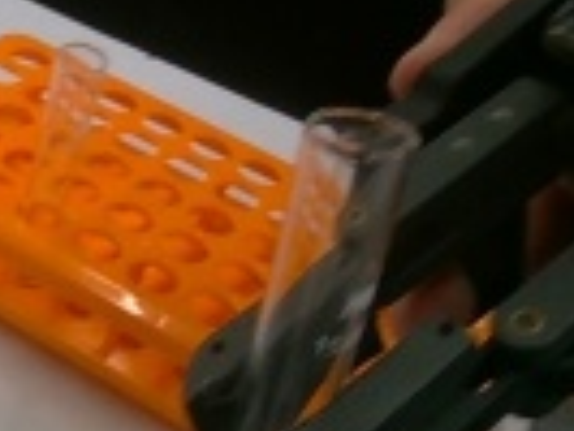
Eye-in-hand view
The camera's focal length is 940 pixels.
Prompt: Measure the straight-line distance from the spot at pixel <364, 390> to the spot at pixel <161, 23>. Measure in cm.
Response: 112.1 centimetres

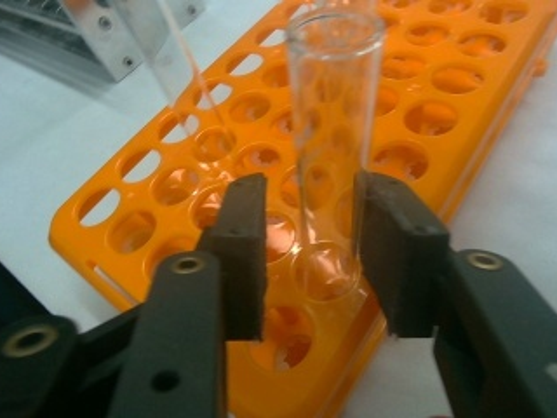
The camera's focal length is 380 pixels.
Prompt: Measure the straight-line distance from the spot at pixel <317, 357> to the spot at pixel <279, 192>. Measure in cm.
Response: 5.4 centimetres

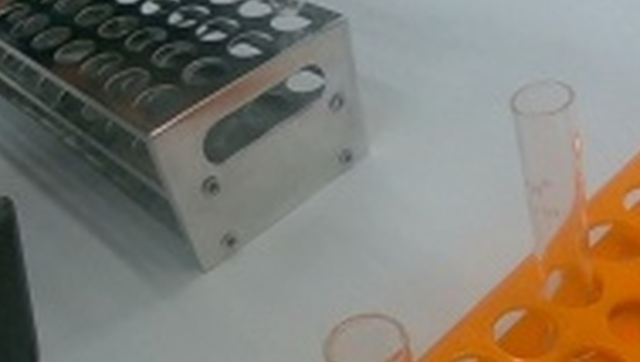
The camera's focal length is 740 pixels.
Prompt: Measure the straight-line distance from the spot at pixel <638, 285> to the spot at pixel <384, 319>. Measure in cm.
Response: 11.1 centimetres

